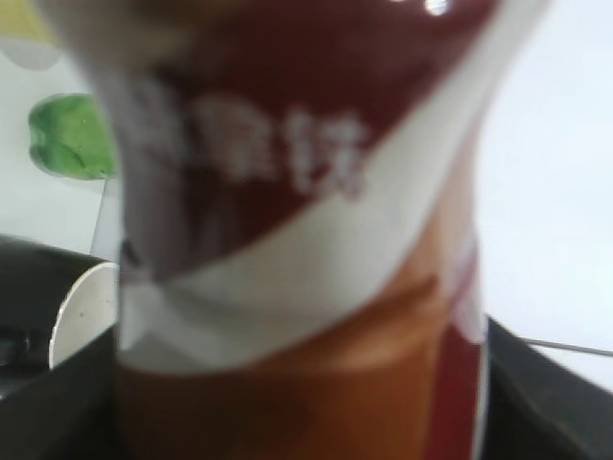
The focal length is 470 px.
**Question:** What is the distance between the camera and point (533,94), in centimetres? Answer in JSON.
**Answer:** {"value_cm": 41.5}

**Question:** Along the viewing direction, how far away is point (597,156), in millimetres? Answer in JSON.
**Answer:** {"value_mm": 413}

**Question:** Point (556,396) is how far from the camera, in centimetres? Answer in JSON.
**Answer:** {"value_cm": 6.9}

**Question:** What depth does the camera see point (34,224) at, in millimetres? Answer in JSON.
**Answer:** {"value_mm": 245}

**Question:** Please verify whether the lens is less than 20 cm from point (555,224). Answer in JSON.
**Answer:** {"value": false}

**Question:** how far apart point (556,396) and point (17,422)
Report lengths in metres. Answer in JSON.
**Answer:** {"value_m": 0.075}

